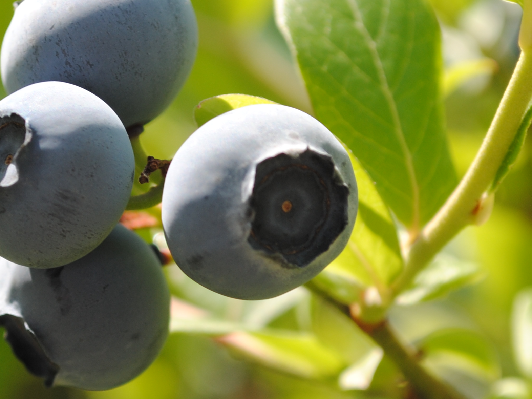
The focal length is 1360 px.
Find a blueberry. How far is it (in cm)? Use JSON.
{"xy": [104, 34], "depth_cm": 11.0}
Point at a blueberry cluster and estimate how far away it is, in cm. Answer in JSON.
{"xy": [88, 170], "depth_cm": 10.2}
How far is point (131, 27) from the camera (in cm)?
11.1
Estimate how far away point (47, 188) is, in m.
0.102
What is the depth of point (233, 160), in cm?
9.9
